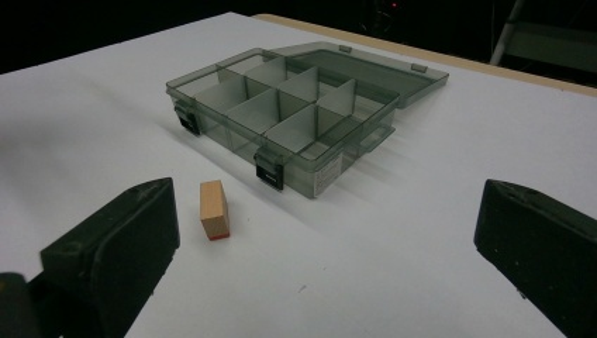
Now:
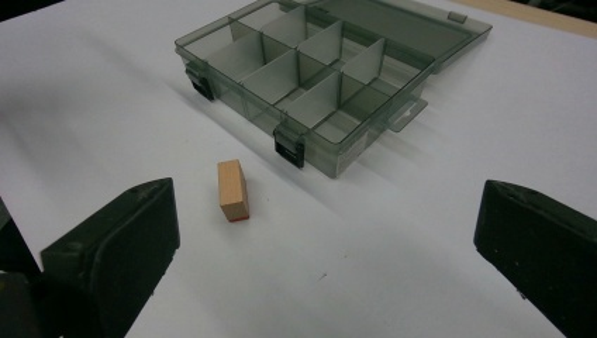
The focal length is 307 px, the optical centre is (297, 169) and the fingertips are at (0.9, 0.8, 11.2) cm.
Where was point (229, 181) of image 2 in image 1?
[210, 198]
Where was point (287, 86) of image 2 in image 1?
[269, 122]
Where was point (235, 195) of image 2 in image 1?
[216, 210]
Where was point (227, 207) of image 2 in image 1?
[207, 222]
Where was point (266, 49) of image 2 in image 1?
[250, 91]
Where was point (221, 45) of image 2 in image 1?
[209, 86]
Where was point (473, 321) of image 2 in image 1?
[453, 327]
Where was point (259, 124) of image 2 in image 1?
[242, 154]
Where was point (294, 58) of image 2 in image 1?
[275, 96]
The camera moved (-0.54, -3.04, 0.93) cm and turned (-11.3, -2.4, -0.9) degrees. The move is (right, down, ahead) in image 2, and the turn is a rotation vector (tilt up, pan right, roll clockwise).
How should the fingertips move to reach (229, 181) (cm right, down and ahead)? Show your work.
Same point in image 1: (210, 198)
Lens distortion: small
With the camera's turn undone = (210, 198) rotated by (11.3, 2.4, 0.9) degrees = (224, 136)
Parallax in y = 136 - 181 = -45 px
Pixels from centre = 136 - 169 = -33 px
Depth = (focal length * move down - pixels from centre * move ahead) / parallax = (307 * (-3.04) - (-33) * 0.93) / (-45) = (-933.28 - (-30.69)) / (-45) = -902.59 / (-45) = 20.1 cm
Right of the camera = (x - centre x) * depth / focal length = (229 - 297) * 20.1 / 307 = -4.5 cm
Down from the camera = (y - centre y) * depth / focal length = (181 - 169) * 20.1 / 307 = 0.8 cm
Offset = (right, down, depth) - fingertips = (-4.5, 0.8, 20.1) - (0.9, 0.8, 11.2) = (-5.4, 0.0, 8.9) cm
If I closed now, would that point be between the fingertips? no
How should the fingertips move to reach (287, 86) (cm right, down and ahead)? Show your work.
Same point in image 1: (269, 122)
Lens distortion: small
With the camera's turn undone = (269, 122) rotated by (11.3, 2.4, 0.9) degrees = (282, 57)
Parallax in y = 57 - 86 = -29 px
Pixels from centre = 57 - 169 = -112 px
Depth = (focal length * move down - pixels from centre * move ahead) / parallax = (307 * (-3.04) - (-112) * 0.93) / (-29) = (-933.28 - (-104.16)) / (-29) = -829.12 / (-29) = 28.6 cm
Right of the camera = (x - centre x) * depth / focal length = (287 - 297) * 28.6 / 307 = -0.9 cm
Down from the camera = (y - centre y) * depth / focal length = (86 - 169) * 28.6 / 307 = -7.7 cm
Offset = (right, down, depth) - fingertips = (-0.9, -7.7, 28.6) - (0.9, 0.8, 11.2) = (-1.8, -8.5, 17.4) cm
If I closed now, would that point be between the fingertips? no
